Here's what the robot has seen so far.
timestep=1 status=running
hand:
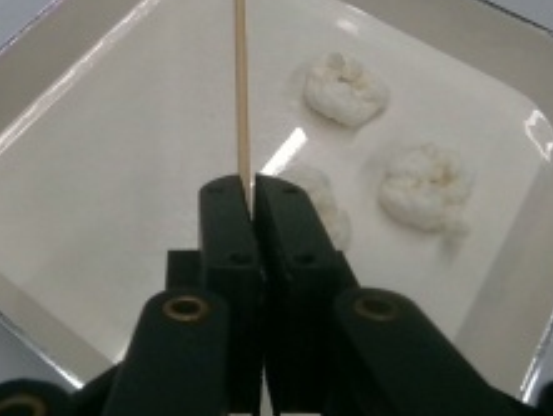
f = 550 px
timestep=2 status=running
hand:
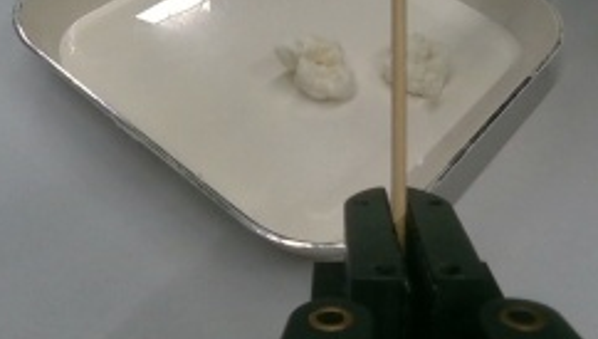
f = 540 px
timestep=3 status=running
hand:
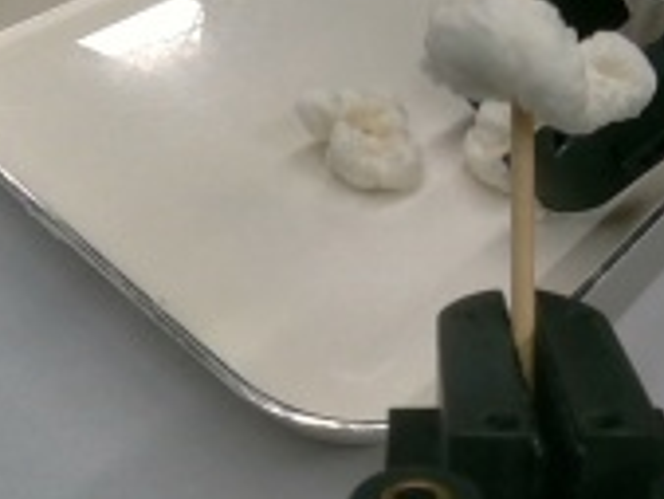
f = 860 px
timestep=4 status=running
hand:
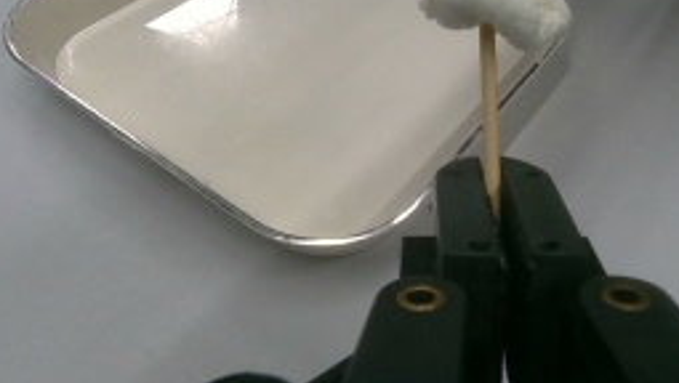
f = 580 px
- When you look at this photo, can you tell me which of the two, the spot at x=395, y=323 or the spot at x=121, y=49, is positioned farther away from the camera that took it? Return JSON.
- {"value": "spot at x=121, y=49"}
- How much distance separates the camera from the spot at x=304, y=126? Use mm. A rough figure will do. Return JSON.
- {"value_mm": 191}
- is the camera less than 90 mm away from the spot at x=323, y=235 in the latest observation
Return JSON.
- {"value": false}
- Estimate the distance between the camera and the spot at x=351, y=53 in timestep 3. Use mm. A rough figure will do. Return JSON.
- {"value_mm": 215}
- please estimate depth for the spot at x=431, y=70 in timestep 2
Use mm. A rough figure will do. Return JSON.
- {"value_mm": 186}
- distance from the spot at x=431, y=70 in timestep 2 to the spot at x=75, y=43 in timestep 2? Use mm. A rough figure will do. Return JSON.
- {"value_mm": 125}
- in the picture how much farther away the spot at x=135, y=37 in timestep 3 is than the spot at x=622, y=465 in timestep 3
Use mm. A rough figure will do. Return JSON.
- {"value_mm": 145}
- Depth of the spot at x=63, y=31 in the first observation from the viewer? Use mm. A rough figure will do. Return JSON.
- {"value_mm": 151}
